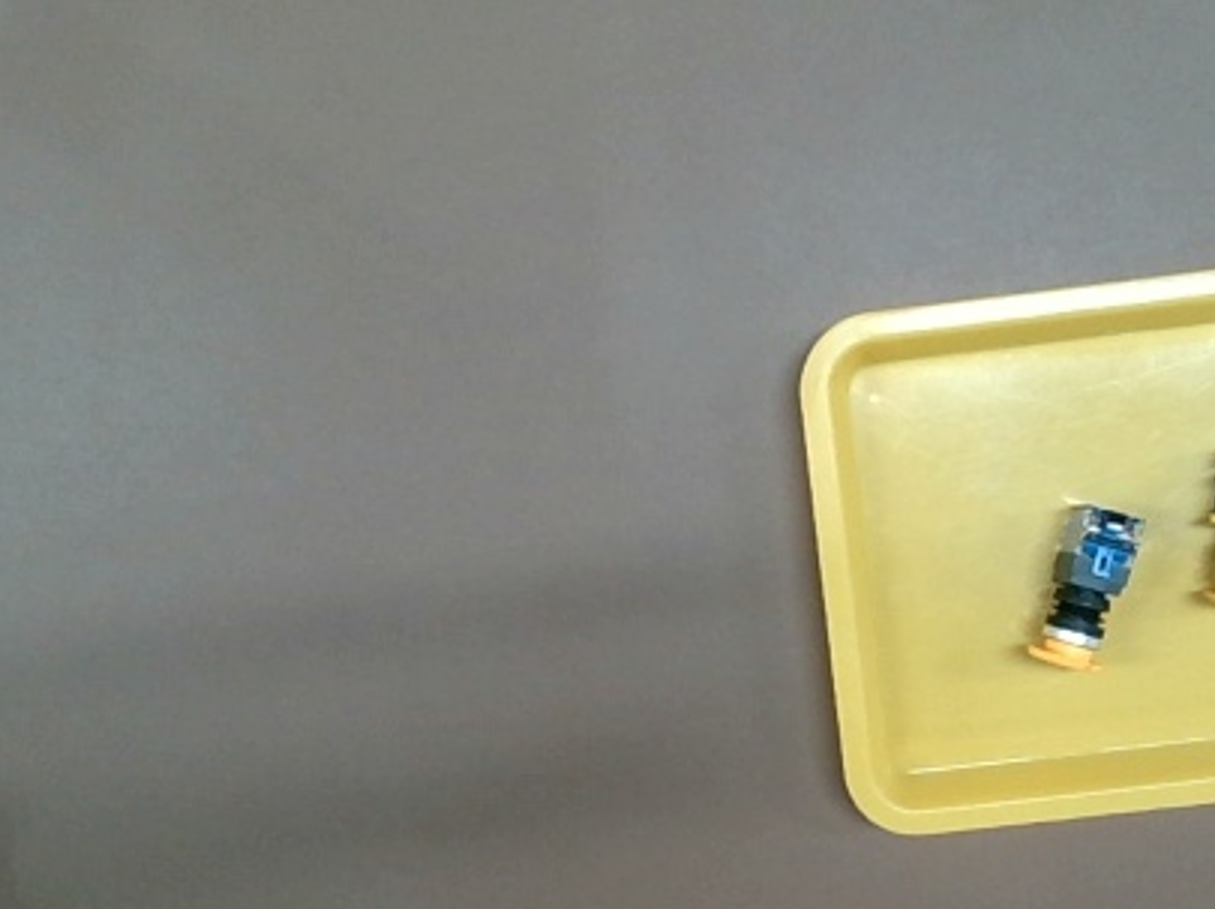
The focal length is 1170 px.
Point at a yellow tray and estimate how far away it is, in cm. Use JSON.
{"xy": [961, 421], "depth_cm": 59.1}
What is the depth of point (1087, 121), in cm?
56.2
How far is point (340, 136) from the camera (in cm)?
57.2
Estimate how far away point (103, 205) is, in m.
0.581
